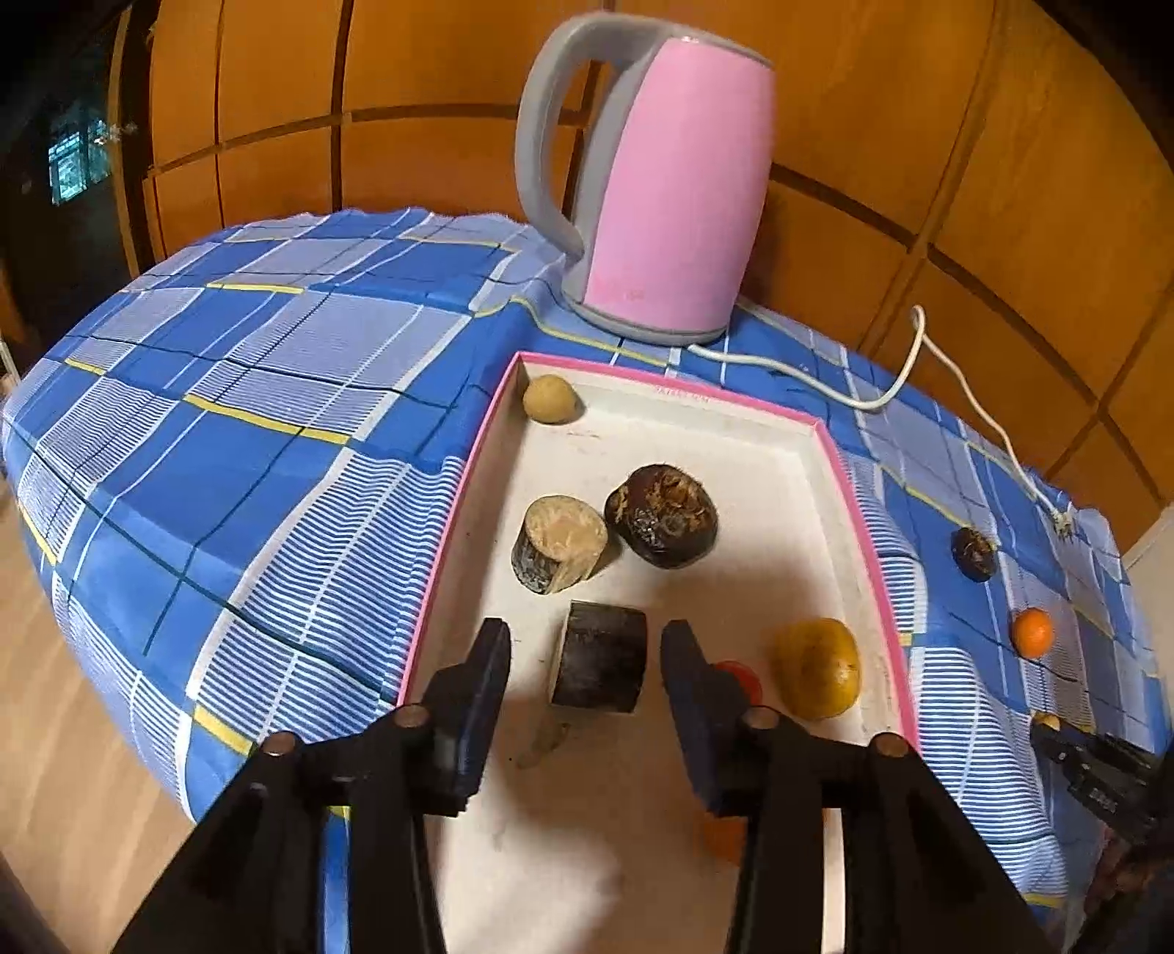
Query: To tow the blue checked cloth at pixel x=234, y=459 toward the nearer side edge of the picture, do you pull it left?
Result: yes
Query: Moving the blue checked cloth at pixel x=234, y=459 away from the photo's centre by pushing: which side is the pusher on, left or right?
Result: right
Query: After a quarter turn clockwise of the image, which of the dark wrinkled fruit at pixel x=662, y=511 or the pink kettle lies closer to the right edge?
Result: the pink kettle
